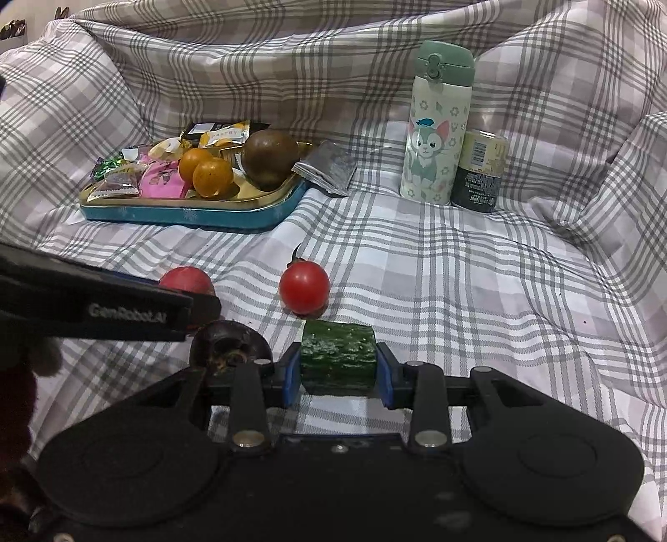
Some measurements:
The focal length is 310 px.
Relative to the camera, the short dark-green cucumber chunk at pixel 337,356 sits at a depth of 12.8 centimetres.
From where the picture was taken, the surface at 104,99 is about 33.5 centimetres away.
The actual distance between the surface at 273,23 and the short dark-green cucumber chunk at pixel 337,356 is close to 44.4 centimetres.
